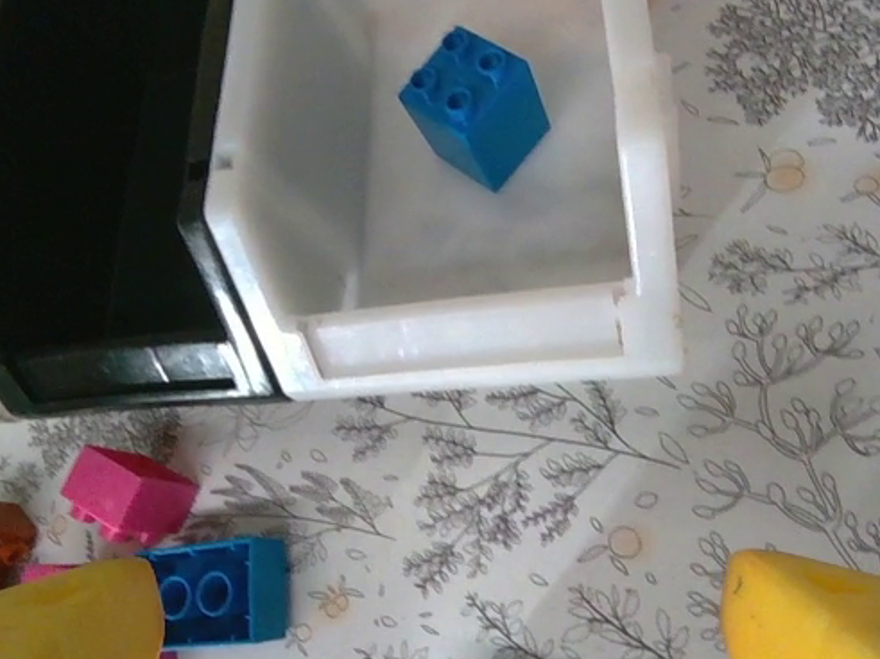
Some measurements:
Would a small rightward step of the gripper, as seen by the wrist camera, shrink its side-to-side gap to the pink lego located at (x=138, y=500)?
A: no
B: yes
-> A
If the pink lego located at (x=138, y=500) is nudged a bit to the right in the camera view, does the horizontal gap between it and the blue lego located at (x=474, y=102) shrink?
A: no
B: yes
-> B
